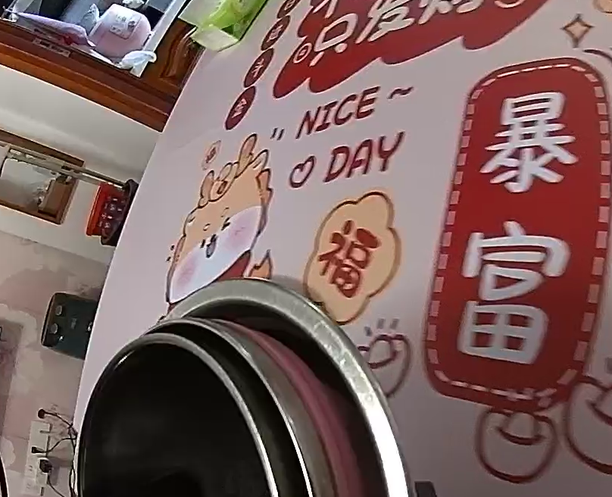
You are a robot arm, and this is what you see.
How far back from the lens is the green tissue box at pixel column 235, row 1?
67.5 cm
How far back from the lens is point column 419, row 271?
25.4 cm
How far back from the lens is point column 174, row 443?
16.0 cm
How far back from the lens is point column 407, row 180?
29.1 cm
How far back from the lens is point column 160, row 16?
160.7 cm
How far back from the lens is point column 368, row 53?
39.4 cm
